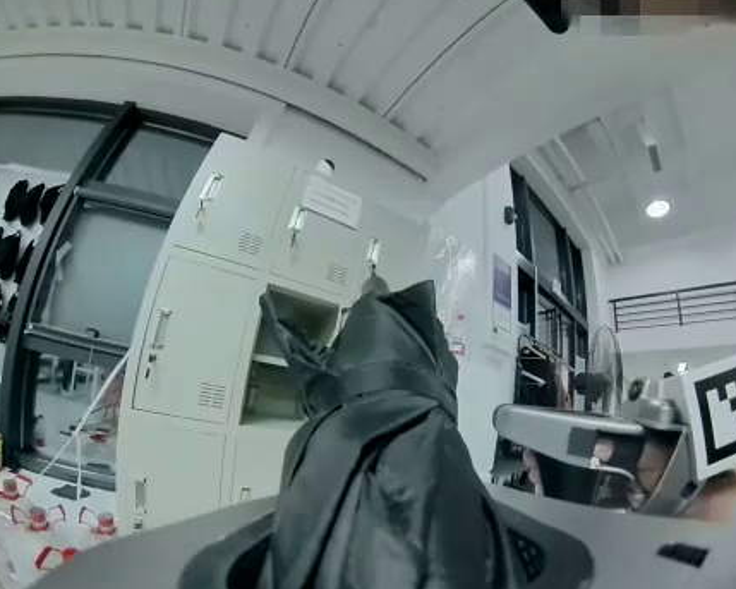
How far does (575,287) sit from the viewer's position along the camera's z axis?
4649mm

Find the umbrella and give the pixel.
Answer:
[376,478]

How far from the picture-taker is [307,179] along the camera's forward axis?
0.93 metres

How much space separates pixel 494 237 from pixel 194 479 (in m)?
2.78

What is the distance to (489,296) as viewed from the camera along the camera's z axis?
211.1 cm

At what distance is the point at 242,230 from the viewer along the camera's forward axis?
0.76 meters

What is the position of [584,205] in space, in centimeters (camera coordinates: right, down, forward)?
(447.7, -210.0, 453.0)

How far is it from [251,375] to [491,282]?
2.02 metres

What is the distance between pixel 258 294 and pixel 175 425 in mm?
426

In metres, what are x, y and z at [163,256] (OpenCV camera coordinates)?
(-0.562, -0.127, 0.629)

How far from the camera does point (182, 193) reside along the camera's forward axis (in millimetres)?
1454

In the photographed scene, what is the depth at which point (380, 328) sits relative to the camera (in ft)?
0.37

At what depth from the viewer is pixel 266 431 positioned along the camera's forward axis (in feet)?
2.09

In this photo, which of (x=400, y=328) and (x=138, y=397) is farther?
(x=138, y=397)

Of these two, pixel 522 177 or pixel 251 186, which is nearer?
pixel 251 186

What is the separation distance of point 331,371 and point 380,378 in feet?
0.07

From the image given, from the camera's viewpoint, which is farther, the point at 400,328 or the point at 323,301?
the point at 323,301

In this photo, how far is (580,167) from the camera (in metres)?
3.94
